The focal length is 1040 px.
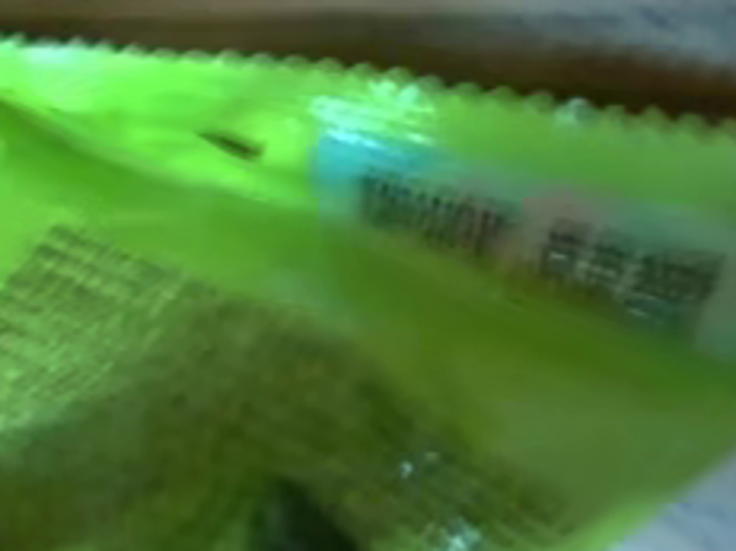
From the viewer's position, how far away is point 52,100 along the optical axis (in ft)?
0.380

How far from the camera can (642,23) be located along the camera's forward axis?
0.111 m

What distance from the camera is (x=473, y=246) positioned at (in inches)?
4.29

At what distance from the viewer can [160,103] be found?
11.3 cm

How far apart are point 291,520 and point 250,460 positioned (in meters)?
0.013

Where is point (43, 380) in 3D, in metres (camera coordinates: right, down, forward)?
(-0.031, 0.011, 0.098)

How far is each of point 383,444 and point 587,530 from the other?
0.021 metres

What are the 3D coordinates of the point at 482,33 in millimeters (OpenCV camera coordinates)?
(12, -26, 116)

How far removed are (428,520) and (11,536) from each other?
0.123 feet

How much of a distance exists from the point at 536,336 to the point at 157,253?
0.038 metres

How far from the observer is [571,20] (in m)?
0.113

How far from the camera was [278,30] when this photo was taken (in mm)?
124

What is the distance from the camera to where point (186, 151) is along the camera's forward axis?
0.114m

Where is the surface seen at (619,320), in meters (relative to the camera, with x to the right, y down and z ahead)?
(0.023, 0.004, 0.108)

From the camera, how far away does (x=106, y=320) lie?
10.1 centimetres

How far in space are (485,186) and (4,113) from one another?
0.056 meters

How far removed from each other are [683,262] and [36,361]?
6.1 centimetres

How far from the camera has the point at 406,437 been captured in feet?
0.332

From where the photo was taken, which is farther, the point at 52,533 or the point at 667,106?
the point at 667,106
